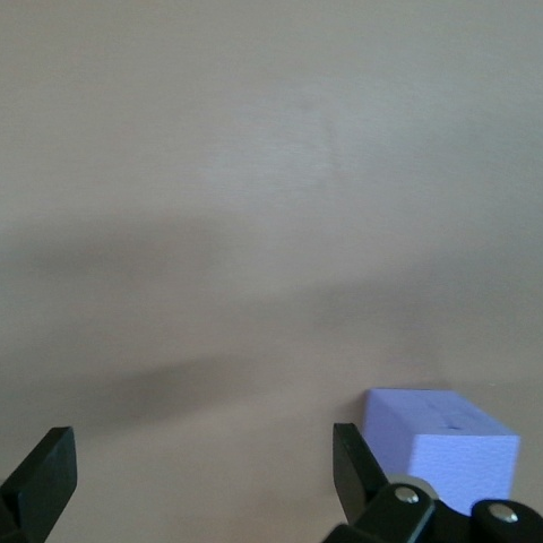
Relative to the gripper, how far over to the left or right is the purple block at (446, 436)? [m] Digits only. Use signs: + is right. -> 0.123
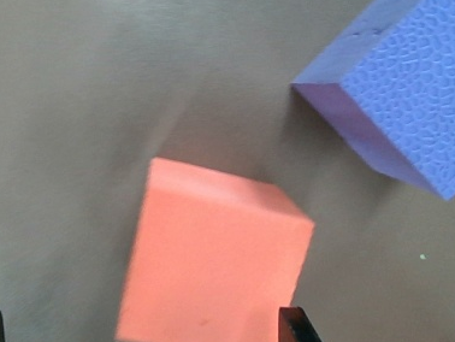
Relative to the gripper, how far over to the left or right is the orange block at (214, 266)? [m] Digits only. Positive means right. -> 0.026
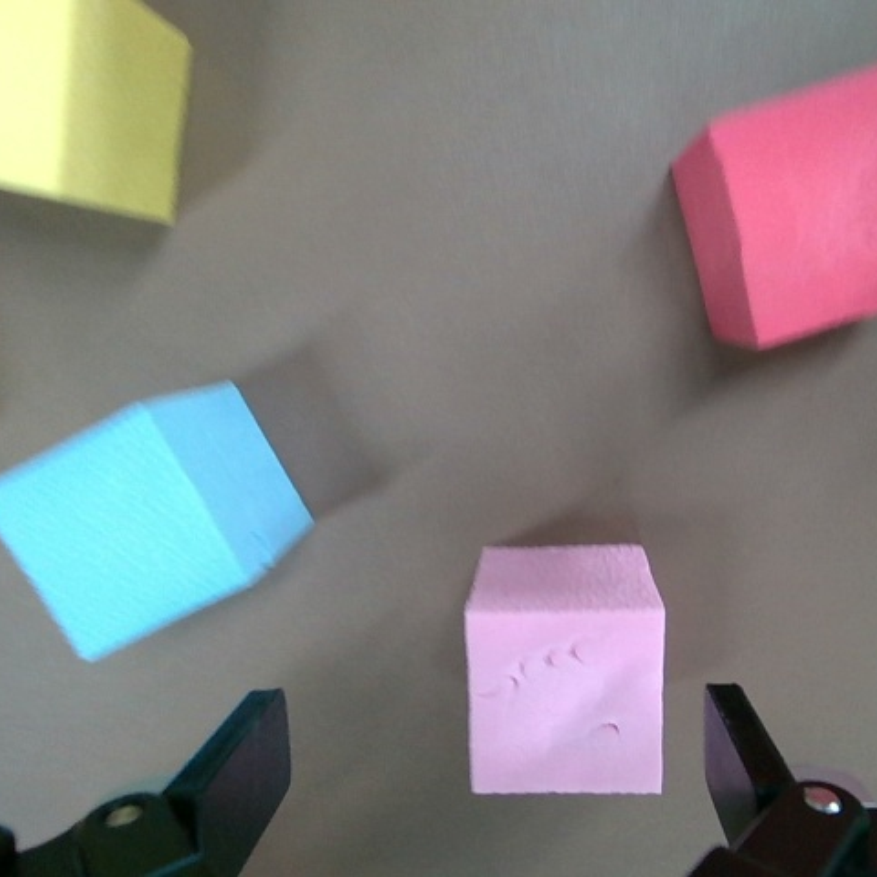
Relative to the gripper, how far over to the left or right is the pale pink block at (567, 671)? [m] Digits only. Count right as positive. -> 0.018
